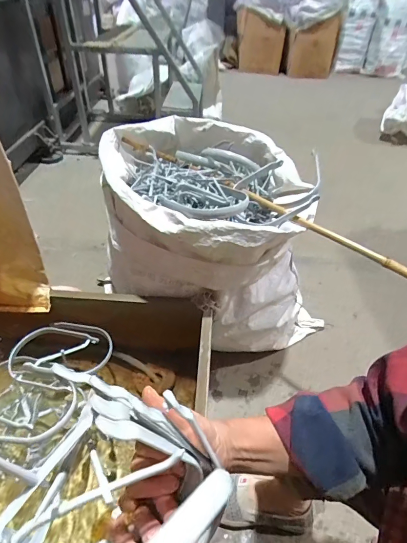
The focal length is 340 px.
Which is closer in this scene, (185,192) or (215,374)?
(185,192)

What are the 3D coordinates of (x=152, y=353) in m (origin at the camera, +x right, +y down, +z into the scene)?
(-0.133, 0.216, 0.908)

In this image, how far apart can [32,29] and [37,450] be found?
71.37 inches

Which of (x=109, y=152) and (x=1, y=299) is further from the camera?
(x=109, y=152)

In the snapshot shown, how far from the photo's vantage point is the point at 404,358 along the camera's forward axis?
0.33 meters

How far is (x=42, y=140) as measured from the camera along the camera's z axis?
1912 mm

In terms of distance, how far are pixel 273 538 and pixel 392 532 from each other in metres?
0.40

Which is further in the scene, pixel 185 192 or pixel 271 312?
pixel 271 312

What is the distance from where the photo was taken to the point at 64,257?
128.8 centimetres

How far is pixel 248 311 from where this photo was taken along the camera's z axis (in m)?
0.83

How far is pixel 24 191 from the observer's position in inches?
64.66

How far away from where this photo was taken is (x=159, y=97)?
175.8cm

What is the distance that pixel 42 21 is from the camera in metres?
1.76

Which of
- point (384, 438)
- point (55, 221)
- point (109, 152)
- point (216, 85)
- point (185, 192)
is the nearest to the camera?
point (384, 438)

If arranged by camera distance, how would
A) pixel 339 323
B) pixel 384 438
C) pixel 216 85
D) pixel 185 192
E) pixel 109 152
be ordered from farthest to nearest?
pixel 216 85
pixel 339 323
pixel 109 152
pixel 185 192
pixel 384 438

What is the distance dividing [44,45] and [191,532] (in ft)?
7.49

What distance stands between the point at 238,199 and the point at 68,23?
2.01 meters

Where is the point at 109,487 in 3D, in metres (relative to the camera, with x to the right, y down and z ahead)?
(-0.067, 0.152, 0.243)

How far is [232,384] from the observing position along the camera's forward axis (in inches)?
37.23

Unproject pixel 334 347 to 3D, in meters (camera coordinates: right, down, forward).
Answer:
(0.407, 0.238, 1.071)

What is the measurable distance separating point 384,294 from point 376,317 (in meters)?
0.10

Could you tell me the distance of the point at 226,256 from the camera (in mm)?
696

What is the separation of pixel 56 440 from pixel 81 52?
2408 mm
